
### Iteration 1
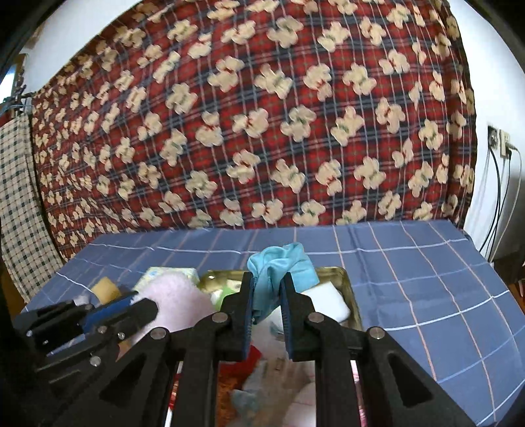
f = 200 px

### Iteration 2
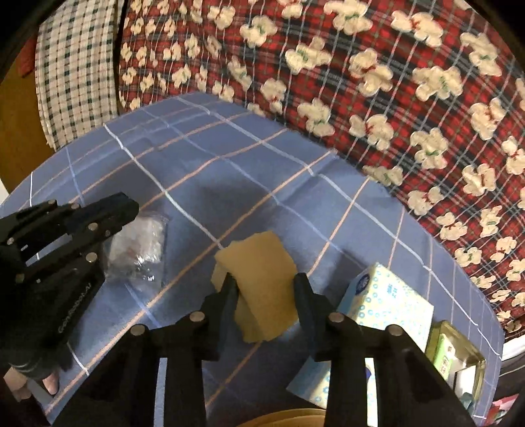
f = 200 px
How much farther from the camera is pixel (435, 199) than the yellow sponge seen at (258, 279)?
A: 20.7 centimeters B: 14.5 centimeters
B: 14.5 centimeters
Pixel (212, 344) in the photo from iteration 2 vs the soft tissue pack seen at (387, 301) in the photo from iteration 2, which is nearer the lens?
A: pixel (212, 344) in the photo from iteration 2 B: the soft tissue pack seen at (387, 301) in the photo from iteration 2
A: pixel (212, 344) in the photo from iteration 2
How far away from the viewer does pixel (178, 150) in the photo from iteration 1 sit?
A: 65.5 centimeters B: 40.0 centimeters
B: 40.0 centimeters
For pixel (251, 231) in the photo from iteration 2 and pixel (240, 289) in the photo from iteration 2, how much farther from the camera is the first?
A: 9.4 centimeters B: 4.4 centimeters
A: 9.4 centimeters
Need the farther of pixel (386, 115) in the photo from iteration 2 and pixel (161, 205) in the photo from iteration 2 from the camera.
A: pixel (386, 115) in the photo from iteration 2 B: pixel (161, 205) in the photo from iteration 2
A: pixel (386, 115) in the photo from iteration 2
